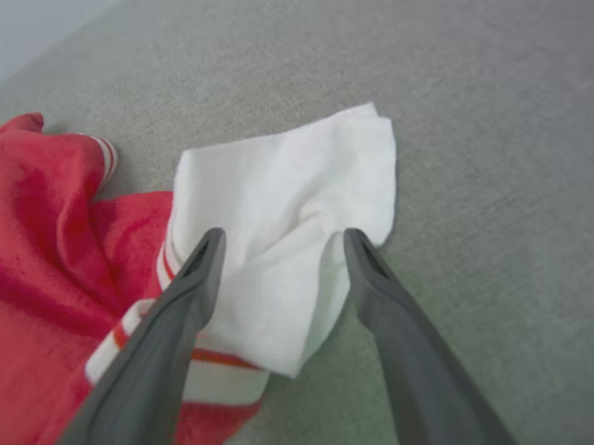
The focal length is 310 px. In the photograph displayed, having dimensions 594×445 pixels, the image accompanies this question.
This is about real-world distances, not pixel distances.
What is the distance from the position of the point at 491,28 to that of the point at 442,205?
0.11m

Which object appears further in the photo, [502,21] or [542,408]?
[502,21]

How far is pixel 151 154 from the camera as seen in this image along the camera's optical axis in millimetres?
177

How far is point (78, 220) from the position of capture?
0.13 meters

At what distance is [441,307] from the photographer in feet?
0.39

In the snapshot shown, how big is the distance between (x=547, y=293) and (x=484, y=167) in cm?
5.5

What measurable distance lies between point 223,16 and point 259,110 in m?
0.11

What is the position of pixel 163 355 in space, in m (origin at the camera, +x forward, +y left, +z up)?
(0.064, 0.029, -0.029)

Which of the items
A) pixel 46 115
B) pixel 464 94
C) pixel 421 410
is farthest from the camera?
pixel 46 115

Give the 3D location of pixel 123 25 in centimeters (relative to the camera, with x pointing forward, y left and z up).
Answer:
(26.6, 16.3, 18.6)

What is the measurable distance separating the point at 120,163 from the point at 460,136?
18.9cm

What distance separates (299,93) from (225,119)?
1.80 inches

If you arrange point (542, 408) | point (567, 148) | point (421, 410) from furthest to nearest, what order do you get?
point (567, 148) > point (542, 408) > point (421, 410)

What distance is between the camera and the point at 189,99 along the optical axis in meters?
0.19

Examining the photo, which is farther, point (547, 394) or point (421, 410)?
point (547, 394)

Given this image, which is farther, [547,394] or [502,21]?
[502,21]

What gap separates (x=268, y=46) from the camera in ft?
0.64

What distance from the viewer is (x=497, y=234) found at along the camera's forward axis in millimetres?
122

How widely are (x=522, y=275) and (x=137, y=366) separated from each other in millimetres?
130

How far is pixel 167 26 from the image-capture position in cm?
24.0

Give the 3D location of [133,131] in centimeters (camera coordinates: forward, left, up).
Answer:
(19.0, 10.7, 6.0)

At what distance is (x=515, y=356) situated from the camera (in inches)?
4.17

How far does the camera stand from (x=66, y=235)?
0.413 feet
